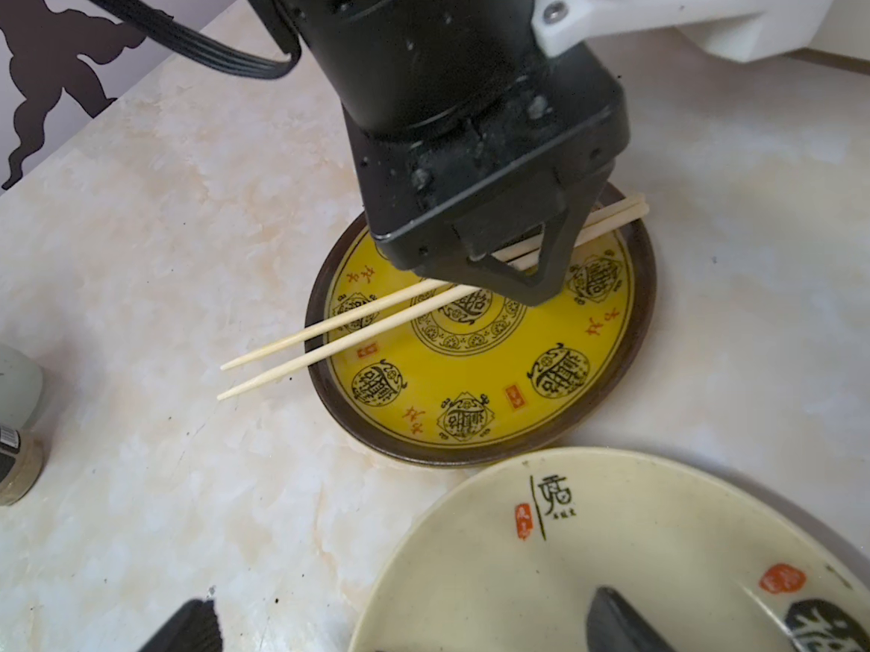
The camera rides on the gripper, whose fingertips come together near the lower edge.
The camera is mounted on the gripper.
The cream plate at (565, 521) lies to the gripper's right.
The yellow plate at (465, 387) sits 12 centimetres from the gripper's fingertips.
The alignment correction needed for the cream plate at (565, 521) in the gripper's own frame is 5 centimetres to the right and 4 centimetres down.
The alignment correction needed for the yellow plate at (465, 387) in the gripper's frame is 3 centimetres to the right and 2 centimetres down.
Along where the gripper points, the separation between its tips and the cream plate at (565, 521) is 6 centimetres.
